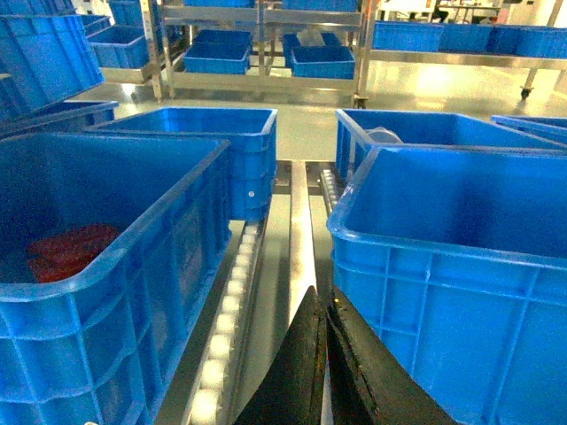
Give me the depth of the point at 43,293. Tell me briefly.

Close to 180 mm.

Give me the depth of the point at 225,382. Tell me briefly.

Close to 353 mm.

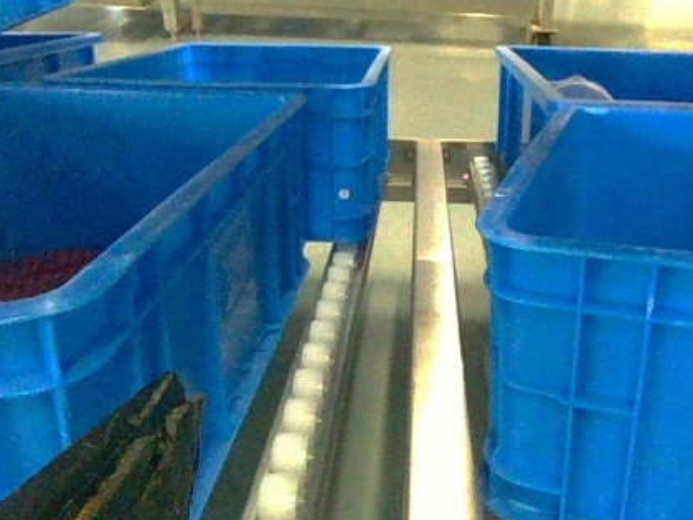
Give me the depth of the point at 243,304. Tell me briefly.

Close to 439 mm.

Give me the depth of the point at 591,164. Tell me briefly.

Close to 557 mm.

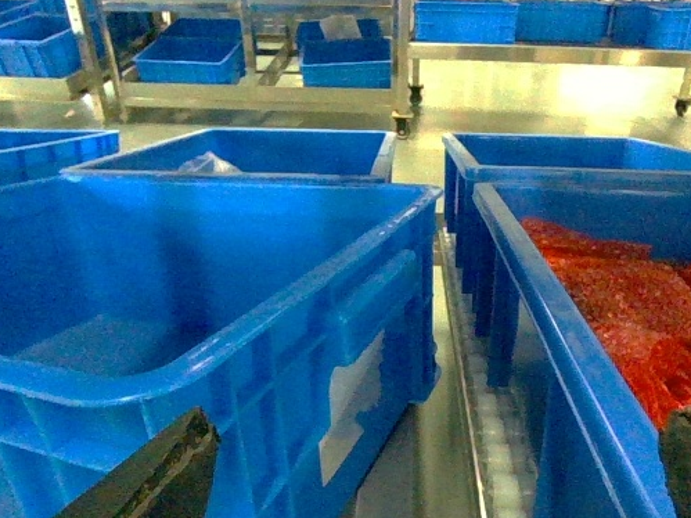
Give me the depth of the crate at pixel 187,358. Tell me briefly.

Close to 186 mm.

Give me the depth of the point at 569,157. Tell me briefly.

Close to 999 mm.

